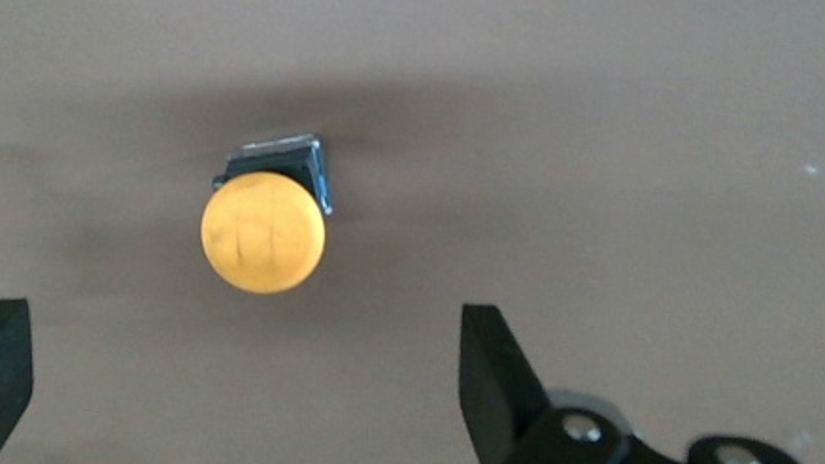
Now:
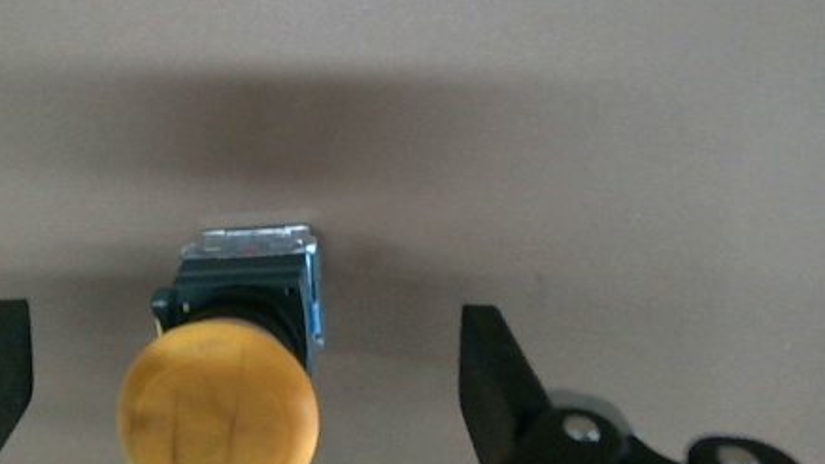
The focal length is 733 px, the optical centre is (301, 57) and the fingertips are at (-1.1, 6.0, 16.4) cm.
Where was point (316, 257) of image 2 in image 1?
[319, 150]
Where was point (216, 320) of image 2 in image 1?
[255, 173]
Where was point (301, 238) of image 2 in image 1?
[308, 140]
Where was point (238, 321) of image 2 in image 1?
[269, 173]
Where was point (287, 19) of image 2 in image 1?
out of view
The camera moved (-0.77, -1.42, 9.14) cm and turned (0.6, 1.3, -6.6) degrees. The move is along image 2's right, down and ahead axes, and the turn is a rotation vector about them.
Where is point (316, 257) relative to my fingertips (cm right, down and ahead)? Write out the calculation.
Same point in image 1: (319, 150)
Lens distortion: small
With the camera's turn undone = (319, 150) rotated by (-0.6, -1.3, 6.6) degrees = (291, 158)
Disparity in y = 158 - 257 = -99 px
Pixels from centre = 158 - 57 = 101 px
Depth = (focal length * move down - pixels from centre * move ahead) / disparity = (733 * (-1.42) - 101 * 9.14) / (-99) = (-1040.86 - 923.14) / (-99) = -1964 / (-99) = 19.8 cm
Right of the camera = (x - centre x) * depth / focal length = (316 - 301) * 19.8 / 733 = 0.4 cm
Down from the camera = (y - centre y) * depth / focal length = (257 - 57) * 19.8 / 733 = 5.4 cm
From the fingertips = (right, down, depth) - fingertips = (0.4, 5.4, 19.8) - (-1.1, 6.0, 16.4) = (1.5, -0.6, 3.4) cm
Between the fingers? no
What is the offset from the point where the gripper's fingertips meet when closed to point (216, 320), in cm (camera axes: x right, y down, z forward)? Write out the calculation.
Same point in image 1: (255, 173)
Lens distortion: small
With the camera's turn undone = (255, 173) rotated by (-0.6, -1.3, 6.6) degrees = (225, 174)
Disparity in y = 174 - 320 = -146 px
Pixels from centre = 174 - 57 = 117 px
Depth = (focal length * move down - pixels from centre * move ahead) / disparity = (733 * (-1.42) - 117 * 9.14) / (-146) = (-1040.86 - 1069.38) / (-146) = -2110.24 / (-146) = 14.5 cm
Right of the camera = (x - centre x) * depth / focal length = (216 - 301) * 14.5 / 733 = -1.7 cm
Down from the camera = (y - centre y) * depth / focal length = (320 - 57) * 14.5 / 733 = 5.2 cm
From the fingertips = (right, down, depth) - fingertips = (-1.7, 5.2, 14.5) - (-1.1, 6.0, 16.4) = (-0.6, -0.8, -1.9) cm
Between the fingers? yes
